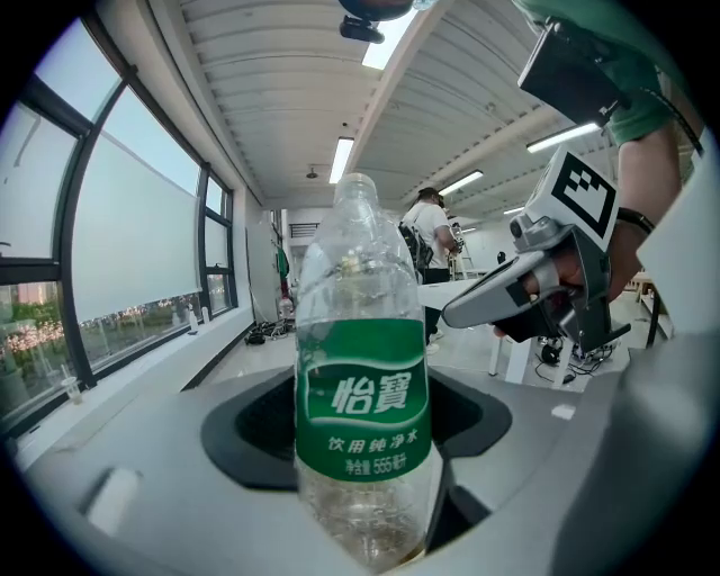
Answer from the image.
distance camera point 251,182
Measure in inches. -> 106.2 inches.
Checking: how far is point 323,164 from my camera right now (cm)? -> 276.4 centimeters.
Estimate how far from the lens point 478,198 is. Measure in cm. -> 428.8 centimeters.
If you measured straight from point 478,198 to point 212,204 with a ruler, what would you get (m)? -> 6.568 meters.
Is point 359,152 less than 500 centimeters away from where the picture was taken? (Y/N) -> Y.
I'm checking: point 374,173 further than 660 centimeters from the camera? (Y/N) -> N.
